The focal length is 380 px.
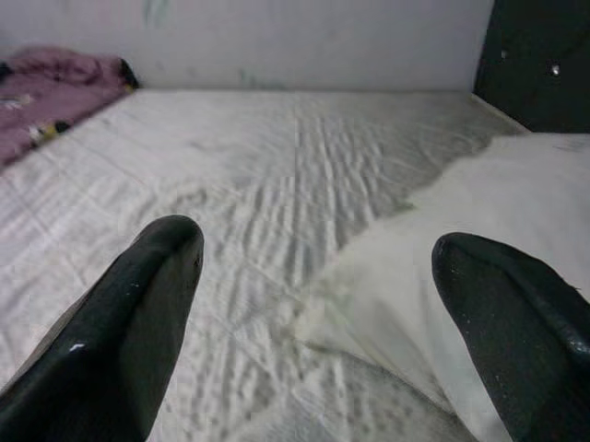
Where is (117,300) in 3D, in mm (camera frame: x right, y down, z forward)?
(-30, 14, 63)

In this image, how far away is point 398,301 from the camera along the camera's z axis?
13.71 inches

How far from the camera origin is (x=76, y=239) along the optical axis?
1.971ft

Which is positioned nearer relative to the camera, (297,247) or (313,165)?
(297,247)

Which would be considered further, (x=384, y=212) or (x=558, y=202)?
(x=384, y=212)

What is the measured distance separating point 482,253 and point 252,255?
1.628 feet

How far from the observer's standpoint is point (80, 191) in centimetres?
73.8

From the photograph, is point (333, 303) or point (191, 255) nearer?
point (191, 255)

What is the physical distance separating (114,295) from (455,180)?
469 mm

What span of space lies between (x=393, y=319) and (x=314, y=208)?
14.05 inches

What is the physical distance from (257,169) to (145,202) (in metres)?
0.243

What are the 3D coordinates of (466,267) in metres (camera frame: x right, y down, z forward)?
(0.040, 0.011, 0.088)

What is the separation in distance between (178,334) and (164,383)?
0.037 feet

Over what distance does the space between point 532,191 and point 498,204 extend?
49 mm

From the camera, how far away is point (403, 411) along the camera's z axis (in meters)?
0.362

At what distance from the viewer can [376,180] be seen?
0.777 meters

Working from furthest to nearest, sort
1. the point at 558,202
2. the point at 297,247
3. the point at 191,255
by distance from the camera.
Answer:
the point at 297,247 > the point at 558,202 > the point at 191,255

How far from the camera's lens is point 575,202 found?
1.237 feet

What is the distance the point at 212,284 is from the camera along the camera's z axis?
0.510m

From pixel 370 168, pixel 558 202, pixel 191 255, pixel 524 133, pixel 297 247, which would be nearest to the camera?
pixel 191 255

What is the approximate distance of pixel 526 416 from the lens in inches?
2.67

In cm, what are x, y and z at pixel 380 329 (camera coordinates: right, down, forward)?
(8.1, 10.7, 36.5)

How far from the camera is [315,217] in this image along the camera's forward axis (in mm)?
658
